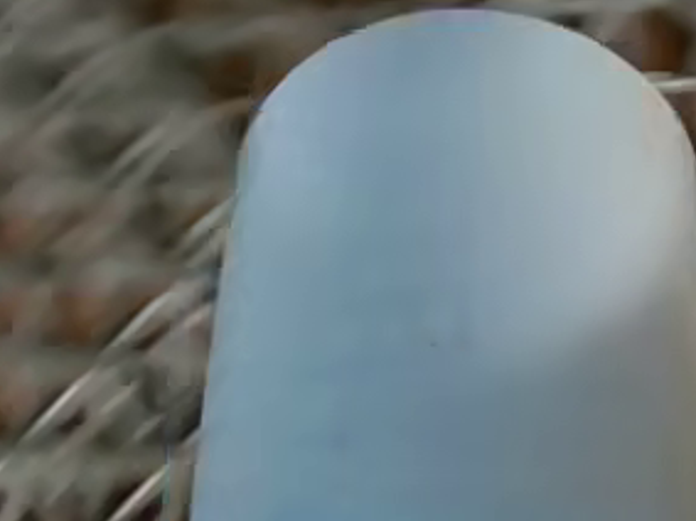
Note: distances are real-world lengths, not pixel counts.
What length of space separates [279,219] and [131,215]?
29.9 centimetres

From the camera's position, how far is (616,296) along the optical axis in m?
0.08

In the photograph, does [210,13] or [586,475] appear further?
[210,13]

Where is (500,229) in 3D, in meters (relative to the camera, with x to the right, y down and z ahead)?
(0.015, -0.003, 0.078)

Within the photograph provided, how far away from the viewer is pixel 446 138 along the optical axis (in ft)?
0.27

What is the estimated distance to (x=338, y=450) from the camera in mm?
74

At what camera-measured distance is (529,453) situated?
7.0cm

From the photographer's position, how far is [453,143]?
83mm

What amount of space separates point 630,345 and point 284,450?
0.04 meters

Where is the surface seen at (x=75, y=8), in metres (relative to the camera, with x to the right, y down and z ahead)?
(-0.123, -0.115, 0.400)

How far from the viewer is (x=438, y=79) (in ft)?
0.29

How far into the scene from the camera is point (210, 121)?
37.1cm

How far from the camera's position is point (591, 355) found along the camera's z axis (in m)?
0.07

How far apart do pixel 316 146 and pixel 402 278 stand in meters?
0.02

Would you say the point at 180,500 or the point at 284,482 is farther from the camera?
the point at 180,500

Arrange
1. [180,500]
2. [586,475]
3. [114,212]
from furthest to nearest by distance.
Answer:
[114,212]
[180,500]
[586,475]

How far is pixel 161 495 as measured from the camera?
0.35 metres

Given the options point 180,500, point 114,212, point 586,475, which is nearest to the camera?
point 586,475

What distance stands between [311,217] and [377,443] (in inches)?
1.03

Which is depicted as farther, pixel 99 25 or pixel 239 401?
pixel 99 25

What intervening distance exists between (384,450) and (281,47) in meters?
0.32

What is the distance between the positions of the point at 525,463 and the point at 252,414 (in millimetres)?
29

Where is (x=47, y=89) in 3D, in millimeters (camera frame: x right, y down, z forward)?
(-135, -78, 399)
